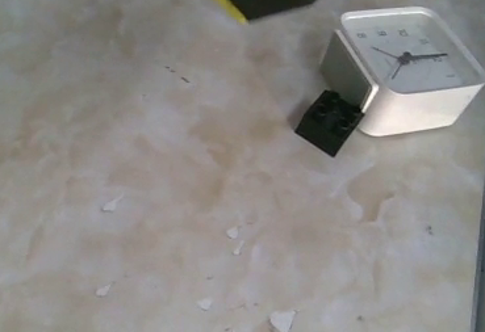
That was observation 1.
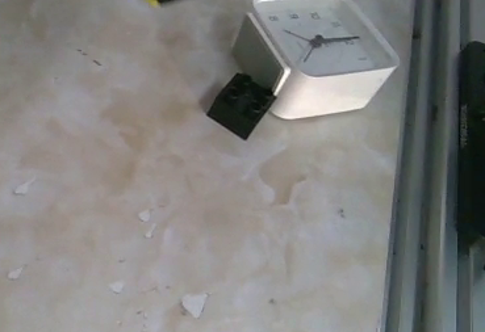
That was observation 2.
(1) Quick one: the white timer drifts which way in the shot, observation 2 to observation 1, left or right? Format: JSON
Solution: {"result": "right"}
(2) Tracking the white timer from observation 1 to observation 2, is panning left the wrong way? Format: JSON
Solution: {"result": "no"}
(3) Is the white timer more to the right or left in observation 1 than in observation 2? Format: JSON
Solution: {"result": "right"}
